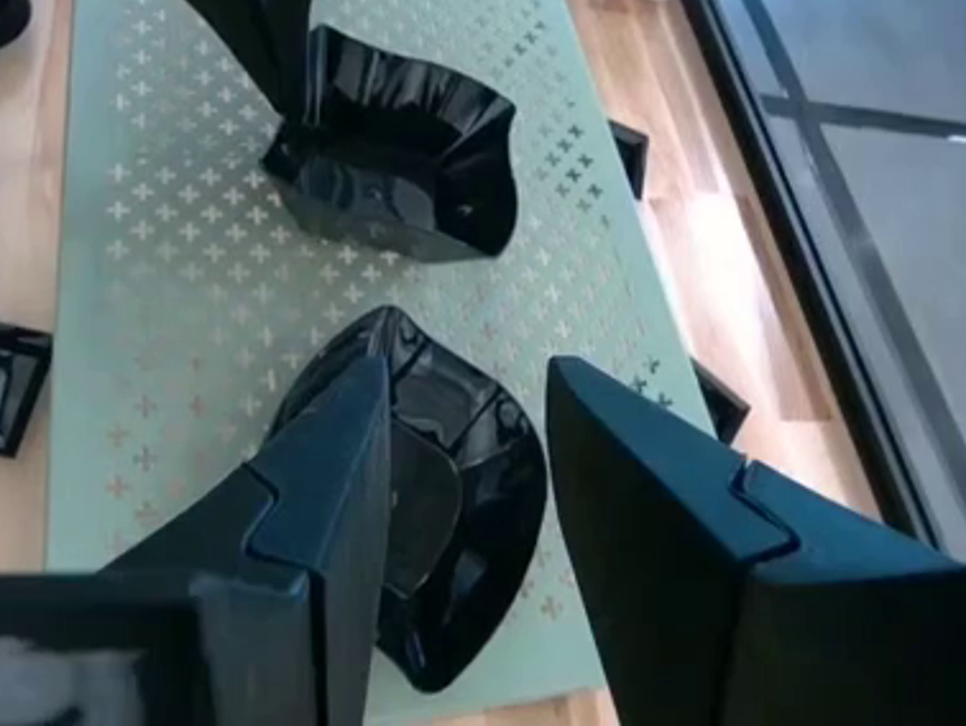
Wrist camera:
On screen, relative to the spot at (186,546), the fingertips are higher.
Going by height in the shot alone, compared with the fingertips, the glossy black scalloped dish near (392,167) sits higher.
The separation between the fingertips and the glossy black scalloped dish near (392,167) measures 21 cm.
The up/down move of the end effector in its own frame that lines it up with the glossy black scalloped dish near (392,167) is 2 cm down.
